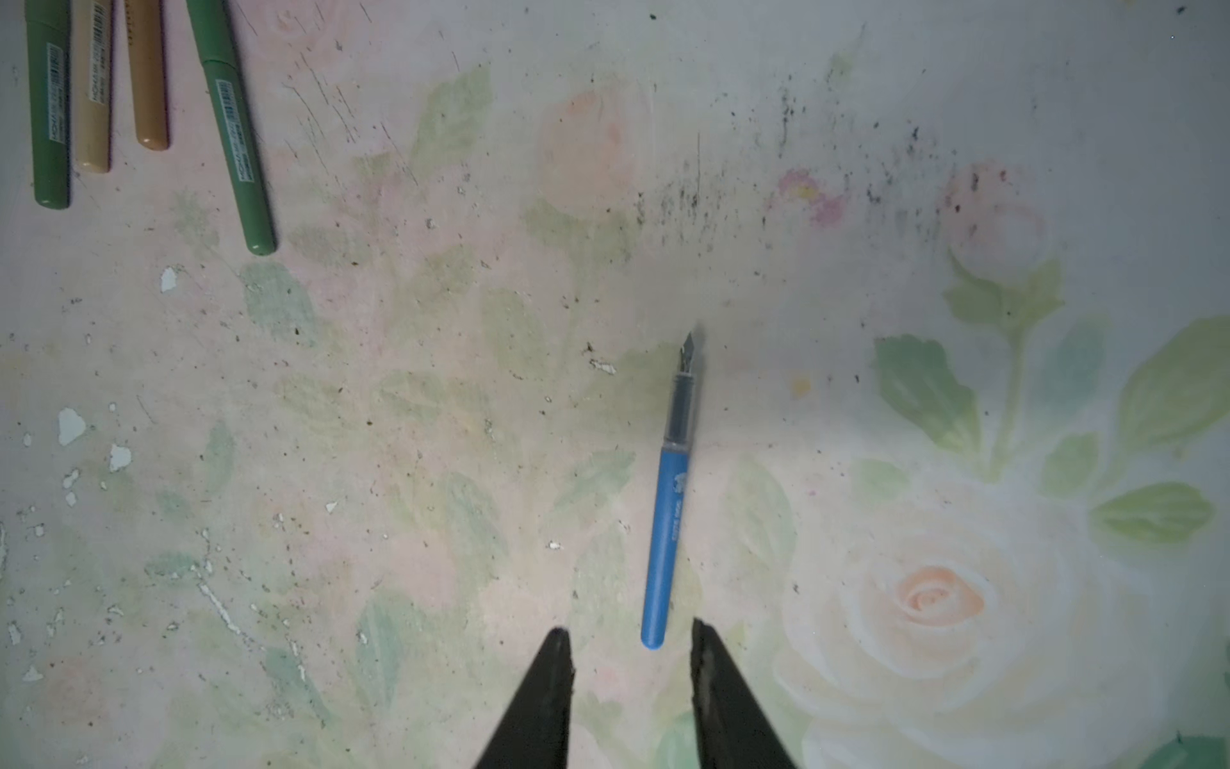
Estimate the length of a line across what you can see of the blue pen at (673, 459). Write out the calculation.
True size: about 12.9 cm
Edge pixels: (647, 648), (692, 333)
Size in the image = sqrt((692 - 647)^2 + (648 - 333)^2) = 318 px
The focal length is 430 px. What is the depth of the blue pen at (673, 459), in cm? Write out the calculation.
Distance = focal length * true size / size in the image = 430 * 12.9 / 318 = 17.4 cm
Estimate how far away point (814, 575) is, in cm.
18.0
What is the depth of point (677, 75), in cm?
17.6
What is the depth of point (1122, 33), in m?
0.154
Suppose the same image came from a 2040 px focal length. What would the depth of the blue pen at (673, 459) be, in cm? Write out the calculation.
Distance = focal length * true size / size in the image = 2040 * 12.9 / 318 = 82.8 cm
